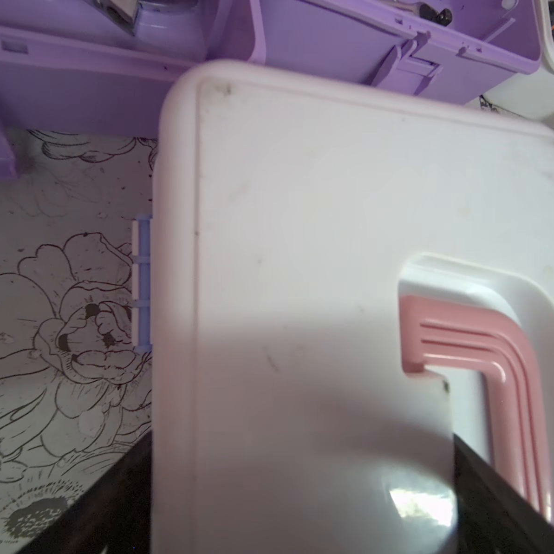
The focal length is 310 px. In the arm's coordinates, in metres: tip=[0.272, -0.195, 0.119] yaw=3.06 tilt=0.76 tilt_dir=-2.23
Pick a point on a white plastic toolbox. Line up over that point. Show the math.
White plastic toolbox: pixel (340, 200)
Where the gripper would land: (304, 449)
Error right in the image ~ -0.002 m
Error up in the image ~ 0.065 m
Image right, in the arm's axes = (cos(yaw), sin(yaw)) = (cos(3.06), sin(3.06)) = (-0.997, 0.082)
Image up, in the arm's axes = (-sin(yaw), cos(yaw)) = (-0.082, -0.997)
Move = error right * image right + error up * image up = -0.002 * (-0.997, 0.082) + 0.065 * (-0.082, -0.997) = (-0.003, -0.065) m
Goal = tip + move = (0.272, -0.195) + (-0.003, -0.065) = (0.269, -0.260) m
Length of the move = sqrt((-0.003)**2 + (-0.065)**2) = 0.065 m
Lined up to begin with (within 0.02 m)? 0.065 >= 0.02, so no
